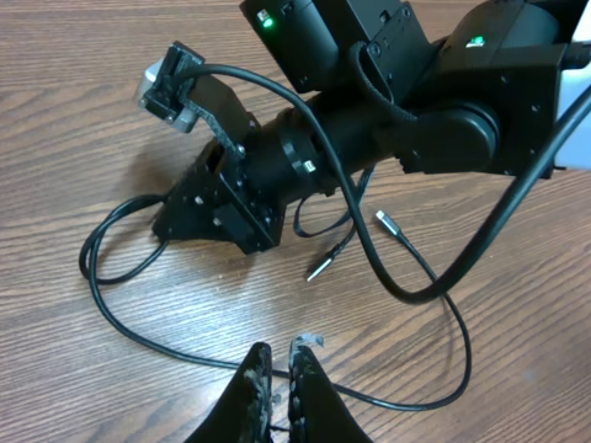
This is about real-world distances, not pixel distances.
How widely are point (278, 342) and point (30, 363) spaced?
0.594 feet

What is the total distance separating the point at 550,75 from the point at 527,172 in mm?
37

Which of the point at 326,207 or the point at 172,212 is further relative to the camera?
the point at 326,207

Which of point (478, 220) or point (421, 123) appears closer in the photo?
point (421, 123)

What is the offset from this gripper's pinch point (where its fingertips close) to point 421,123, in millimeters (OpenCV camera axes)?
(61, -79, 90)

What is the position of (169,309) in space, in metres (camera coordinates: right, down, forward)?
(-0.100, 0.070, 0.314)

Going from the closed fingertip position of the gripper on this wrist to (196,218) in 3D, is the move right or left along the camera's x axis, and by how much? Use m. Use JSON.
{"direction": "left", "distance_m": 0.070}

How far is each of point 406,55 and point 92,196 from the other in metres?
0.264

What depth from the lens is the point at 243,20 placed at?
448mm

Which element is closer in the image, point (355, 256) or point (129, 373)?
point (129, 373)

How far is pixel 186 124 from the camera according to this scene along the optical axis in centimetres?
25.0

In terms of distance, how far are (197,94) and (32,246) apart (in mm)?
180

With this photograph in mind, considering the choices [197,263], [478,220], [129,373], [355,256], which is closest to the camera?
[129,373]

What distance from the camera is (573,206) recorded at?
49.6 centimetres

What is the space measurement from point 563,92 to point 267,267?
0.822 feet

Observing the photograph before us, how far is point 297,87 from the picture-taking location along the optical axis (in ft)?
0.743

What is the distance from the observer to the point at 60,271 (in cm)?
30.0

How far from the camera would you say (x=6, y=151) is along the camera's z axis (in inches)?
12.59

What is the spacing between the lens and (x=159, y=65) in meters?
0.240

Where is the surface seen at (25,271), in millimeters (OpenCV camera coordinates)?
(-203, 37, 293)

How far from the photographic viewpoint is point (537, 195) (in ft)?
1.589

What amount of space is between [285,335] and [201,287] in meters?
0.080

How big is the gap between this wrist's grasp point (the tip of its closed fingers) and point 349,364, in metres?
0.266

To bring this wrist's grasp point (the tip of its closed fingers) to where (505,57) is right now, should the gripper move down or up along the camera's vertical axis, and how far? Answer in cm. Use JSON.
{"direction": "up", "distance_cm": 10.0}

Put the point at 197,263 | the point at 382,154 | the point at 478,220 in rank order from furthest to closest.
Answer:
the point at 478,220 → the point at 197,263 → the point at 382,154

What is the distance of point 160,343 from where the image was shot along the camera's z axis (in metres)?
0.303

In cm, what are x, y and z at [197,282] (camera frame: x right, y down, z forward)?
(-8.1, 5.0, 32.8)
